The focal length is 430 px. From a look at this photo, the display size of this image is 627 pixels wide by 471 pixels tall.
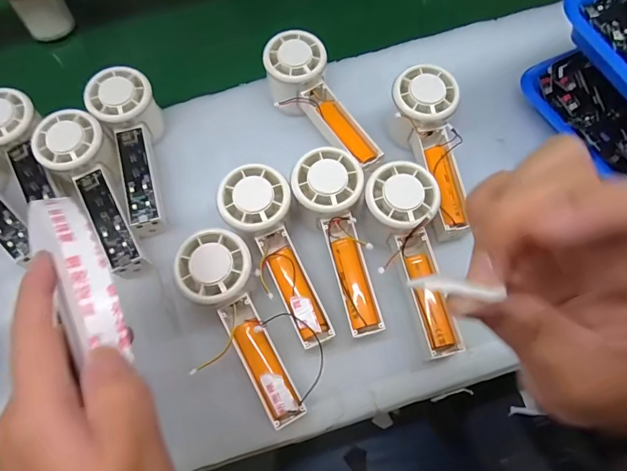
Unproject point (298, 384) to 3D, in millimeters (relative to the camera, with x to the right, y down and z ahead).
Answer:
(-12, 114, 331)

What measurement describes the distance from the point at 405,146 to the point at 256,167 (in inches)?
5.88

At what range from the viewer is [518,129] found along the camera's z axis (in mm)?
411

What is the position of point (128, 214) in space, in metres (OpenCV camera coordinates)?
(-0.157, -0.018, 0.368)

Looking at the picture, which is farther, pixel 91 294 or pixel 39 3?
pixel 39 3

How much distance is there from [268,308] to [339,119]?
7.21 inches

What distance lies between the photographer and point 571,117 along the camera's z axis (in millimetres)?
390

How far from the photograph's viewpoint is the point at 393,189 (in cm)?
33.4

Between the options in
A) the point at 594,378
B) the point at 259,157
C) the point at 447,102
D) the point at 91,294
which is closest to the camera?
the point at 594,378

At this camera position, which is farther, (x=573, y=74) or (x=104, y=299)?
(x=573, y=74)

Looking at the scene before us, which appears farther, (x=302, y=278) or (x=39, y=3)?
(x=39, y=3)

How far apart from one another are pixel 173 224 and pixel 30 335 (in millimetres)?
215

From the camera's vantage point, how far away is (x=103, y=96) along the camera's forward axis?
1.265 ft

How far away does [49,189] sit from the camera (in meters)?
0.38

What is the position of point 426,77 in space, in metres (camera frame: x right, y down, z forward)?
(0.098, -0.137, 0.376)

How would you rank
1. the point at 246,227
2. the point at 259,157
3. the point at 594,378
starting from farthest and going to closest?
the point at 259,157, the point at 246,227, the point at 594,378

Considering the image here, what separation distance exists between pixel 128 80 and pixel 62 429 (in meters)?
0.32

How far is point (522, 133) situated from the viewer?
0.41m

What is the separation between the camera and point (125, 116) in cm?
38.6

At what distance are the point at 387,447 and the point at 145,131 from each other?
402 mm

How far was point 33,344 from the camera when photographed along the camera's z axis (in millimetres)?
181

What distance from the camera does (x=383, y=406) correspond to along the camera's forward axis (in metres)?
0.33

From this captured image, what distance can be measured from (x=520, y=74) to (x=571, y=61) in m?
0.04
